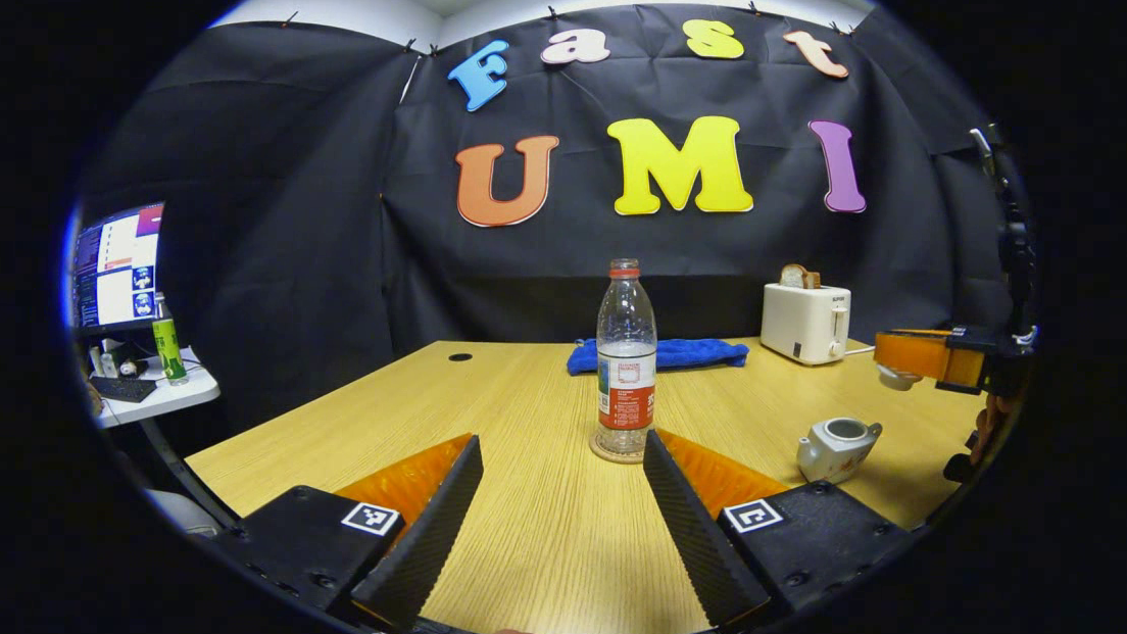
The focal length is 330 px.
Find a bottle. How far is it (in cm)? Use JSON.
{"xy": [627, 325], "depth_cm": 27.8}
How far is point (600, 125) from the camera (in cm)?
68.6
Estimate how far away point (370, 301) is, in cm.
78.7
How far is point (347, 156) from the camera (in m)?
0.701
